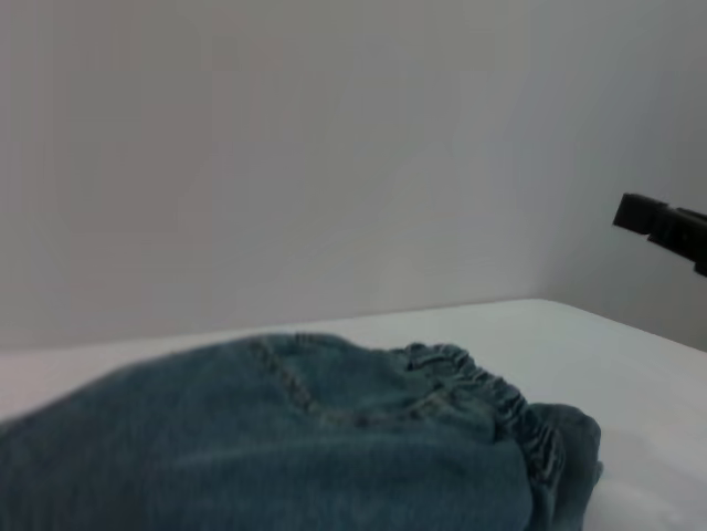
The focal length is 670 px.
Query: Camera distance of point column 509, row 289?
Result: Around 75.9 centimetres
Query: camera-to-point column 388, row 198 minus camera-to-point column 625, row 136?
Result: Around -19.7 centimetres
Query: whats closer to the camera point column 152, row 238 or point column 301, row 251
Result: Point column 152, row 238
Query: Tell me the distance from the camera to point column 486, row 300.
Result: Around 73.9 centimetres
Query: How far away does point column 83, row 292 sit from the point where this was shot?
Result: Around 46.6 centimetres
